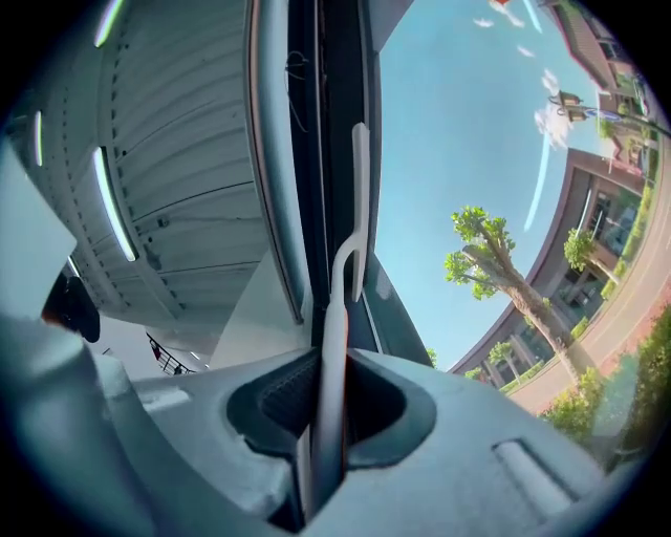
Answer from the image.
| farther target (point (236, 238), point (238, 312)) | Point (236, 238) |
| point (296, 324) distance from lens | 34.9cm |
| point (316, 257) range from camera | 26.4cm |
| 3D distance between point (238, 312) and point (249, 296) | 6.5cm |
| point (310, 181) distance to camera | 19.3cm |
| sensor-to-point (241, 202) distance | 107.4cm |
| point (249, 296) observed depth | 44.8cm |
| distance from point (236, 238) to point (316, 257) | 131.0cm |
